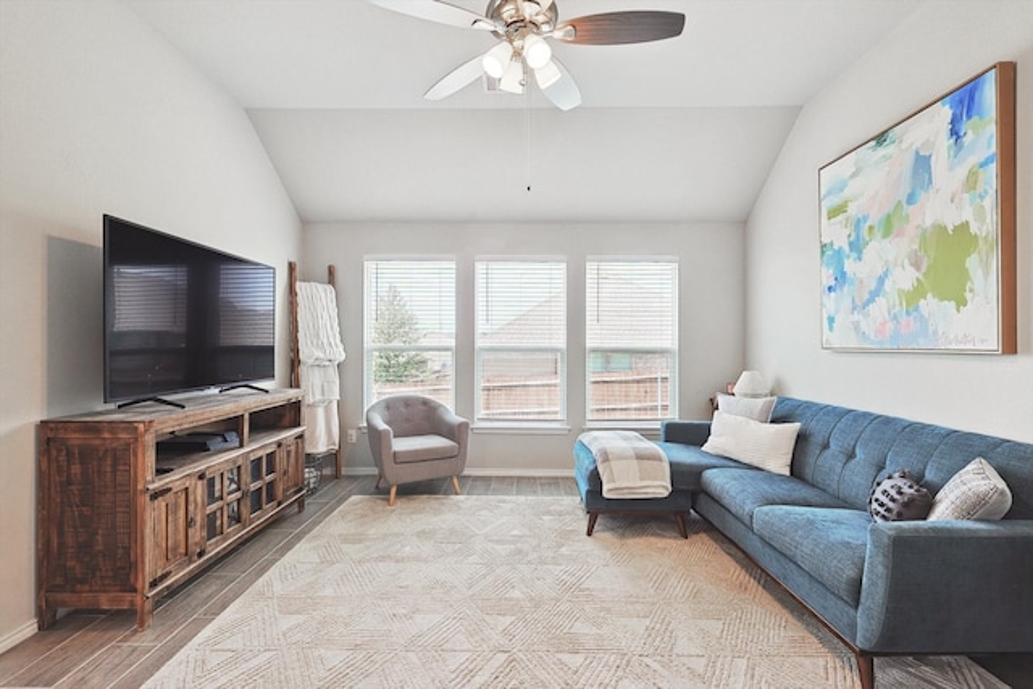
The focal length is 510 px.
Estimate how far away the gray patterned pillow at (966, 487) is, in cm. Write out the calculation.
Edge pixels: (933, 500), (1012, 500)
Physical size ~ 29.6 cm
Apparent size = 1012 - 933 = 79 px
Distance from the camera = focal length * physical size / apparent size = 510 * 29.6 / 79 = 191.1 cm
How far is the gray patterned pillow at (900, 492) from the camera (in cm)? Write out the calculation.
Edge pixels: (869, 496), (933, 496)
Physical size ~ 27.6 cm
Apparent size = 933 - 869 = 64 px
Distance from the camera = focal length * physical size / apparent size = 510 * 27.6 / 64 = 219.9 cm
